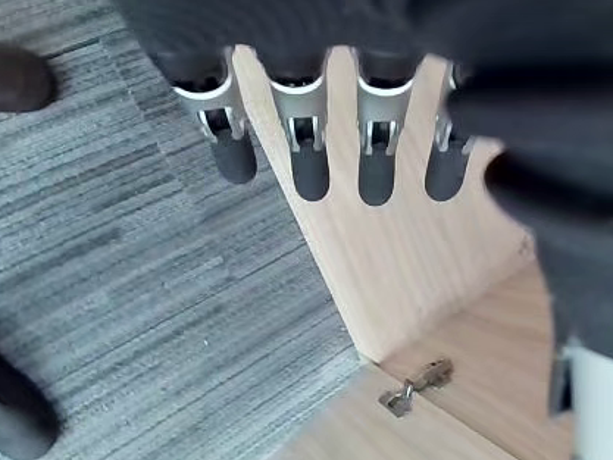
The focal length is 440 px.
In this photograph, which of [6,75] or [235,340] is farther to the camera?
[235,340]

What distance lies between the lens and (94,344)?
0.563 meters

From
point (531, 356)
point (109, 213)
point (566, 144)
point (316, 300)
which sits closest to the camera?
point (566, 144)

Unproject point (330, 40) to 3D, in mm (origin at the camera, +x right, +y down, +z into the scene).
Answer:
(4, -30, 75)

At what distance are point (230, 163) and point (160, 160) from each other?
446 millimetres

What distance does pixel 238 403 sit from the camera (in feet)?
2.069

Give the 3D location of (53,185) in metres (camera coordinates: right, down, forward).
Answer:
(-0.281, -0.047, 0.548)

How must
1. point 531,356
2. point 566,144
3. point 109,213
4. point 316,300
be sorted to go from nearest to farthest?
point 566,144
point 531,356
point 109,213
point 316,300

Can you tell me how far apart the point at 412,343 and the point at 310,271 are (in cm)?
18.7

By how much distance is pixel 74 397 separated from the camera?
0.558 meters

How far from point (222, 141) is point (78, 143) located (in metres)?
0.464

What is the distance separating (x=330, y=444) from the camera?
1.795 feet

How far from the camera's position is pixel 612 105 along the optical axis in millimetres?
42

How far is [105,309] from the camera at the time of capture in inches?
22.31

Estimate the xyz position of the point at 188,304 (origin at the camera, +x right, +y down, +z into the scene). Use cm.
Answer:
(-15.3, 10.0, 60.3)

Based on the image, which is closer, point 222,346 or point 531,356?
point 531,356

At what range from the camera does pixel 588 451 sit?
63 millimetres

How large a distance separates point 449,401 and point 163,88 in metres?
0.509

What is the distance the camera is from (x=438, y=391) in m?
0.518

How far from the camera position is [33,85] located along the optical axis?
1.723ft

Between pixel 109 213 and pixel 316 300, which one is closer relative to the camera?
pixel 109 213

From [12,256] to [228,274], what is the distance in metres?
0.236

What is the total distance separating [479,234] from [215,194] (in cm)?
39.9
